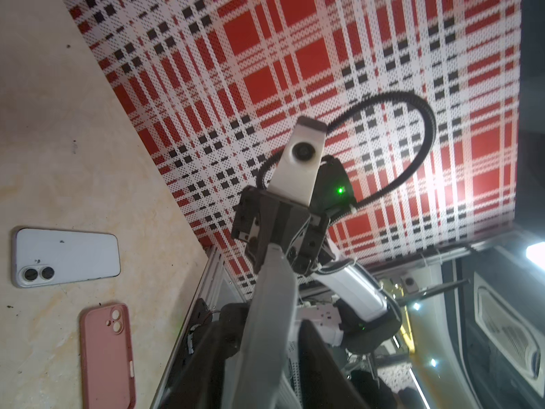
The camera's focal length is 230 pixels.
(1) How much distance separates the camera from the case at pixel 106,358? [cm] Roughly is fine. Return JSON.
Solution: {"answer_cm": 33}
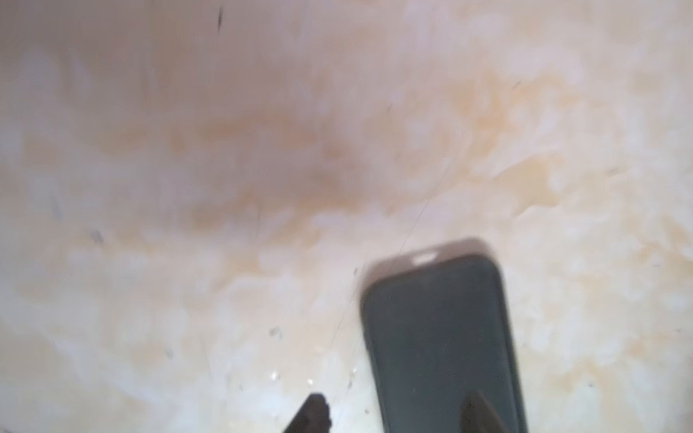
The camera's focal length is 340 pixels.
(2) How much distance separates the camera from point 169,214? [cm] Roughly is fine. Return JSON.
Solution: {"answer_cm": 15}
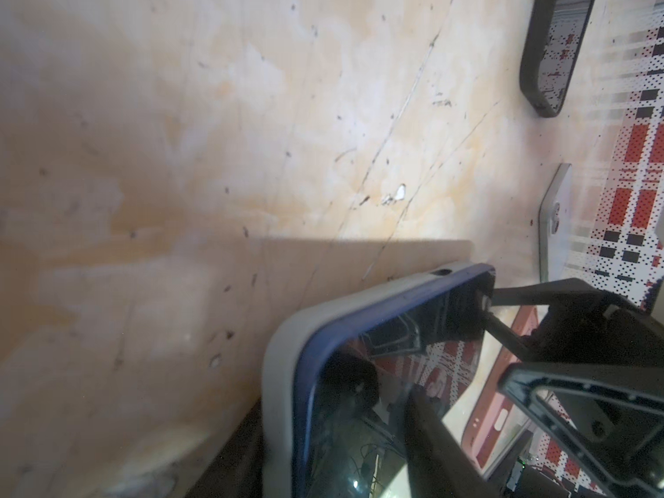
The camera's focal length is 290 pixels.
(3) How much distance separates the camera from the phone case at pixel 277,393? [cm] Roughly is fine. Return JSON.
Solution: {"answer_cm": 7}
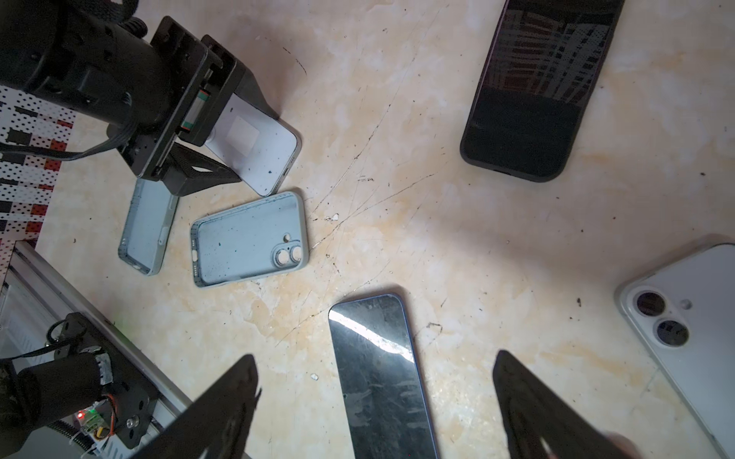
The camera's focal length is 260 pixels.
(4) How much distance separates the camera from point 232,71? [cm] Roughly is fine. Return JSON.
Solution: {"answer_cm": 19}
